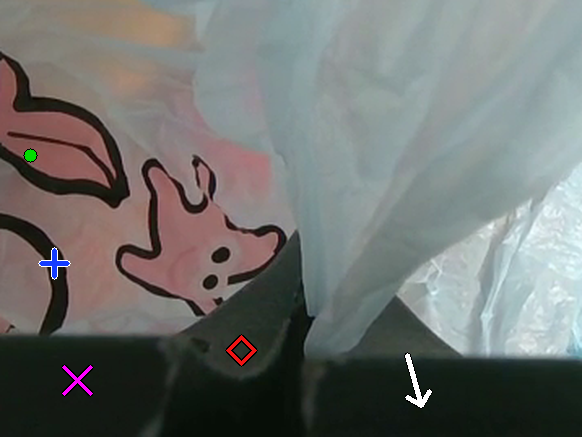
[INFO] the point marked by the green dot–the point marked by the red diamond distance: 220 mm
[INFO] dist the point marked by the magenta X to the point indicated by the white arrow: 18 mm
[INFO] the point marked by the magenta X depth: 35 mm
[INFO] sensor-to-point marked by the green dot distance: 268 mm
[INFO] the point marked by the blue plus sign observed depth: 273 mm
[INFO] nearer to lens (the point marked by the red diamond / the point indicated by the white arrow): the point indicated by the white arrow
